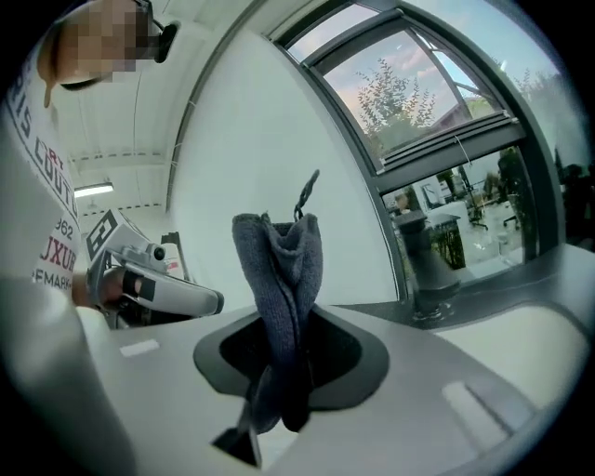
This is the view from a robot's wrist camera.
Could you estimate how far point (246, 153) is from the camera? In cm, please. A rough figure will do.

54 centimetres.

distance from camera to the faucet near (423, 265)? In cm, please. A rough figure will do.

17 centimetres.

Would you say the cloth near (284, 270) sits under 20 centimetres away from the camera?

Yes.

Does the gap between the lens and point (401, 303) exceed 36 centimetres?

No.

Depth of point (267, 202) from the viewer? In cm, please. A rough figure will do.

50 centimetres.

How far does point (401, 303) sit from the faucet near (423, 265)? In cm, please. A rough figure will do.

13 centimetres.

